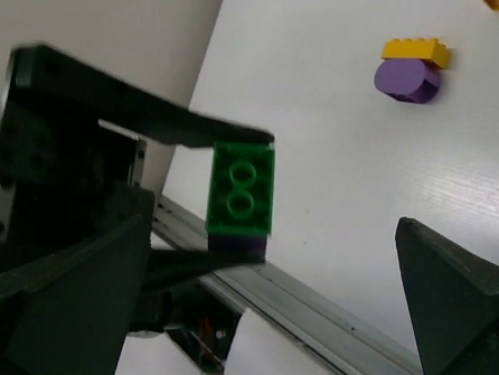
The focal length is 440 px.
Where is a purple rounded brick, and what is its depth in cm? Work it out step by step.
Pixel: (406, 78)
Edge pixels: (375, 76), (440, 83)
Size in the image = √((440 − 375)² + (83 − 76)²) = 65 px
Physical size ≈ 6.8 cm
Depth = focal length × physical size / size in the image = 440 × 6.8 / 65 = 46.0 cm
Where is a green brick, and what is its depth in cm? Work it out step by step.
Pixel: (242, 168)
Edge pixels: (210, 188), (272, 191)
Size in the image = √((272 − 210)² + (191 − 188)²) = 62 px
Physical size ≈ 3.1 cm
Depth = focal length × physical size / size in the image = 440 × 3.1 / 62 = 22.0 cm
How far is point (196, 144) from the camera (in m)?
0.242
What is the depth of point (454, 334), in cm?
9.6
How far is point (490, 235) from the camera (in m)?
0.381
